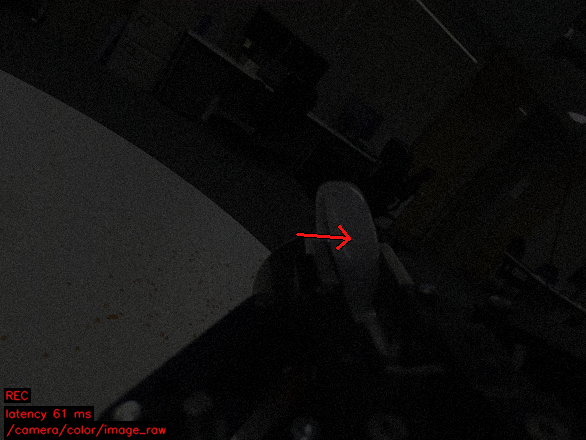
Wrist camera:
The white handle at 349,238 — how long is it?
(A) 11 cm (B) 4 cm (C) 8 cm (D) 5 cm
D
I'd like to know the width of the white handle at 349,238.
2 cm
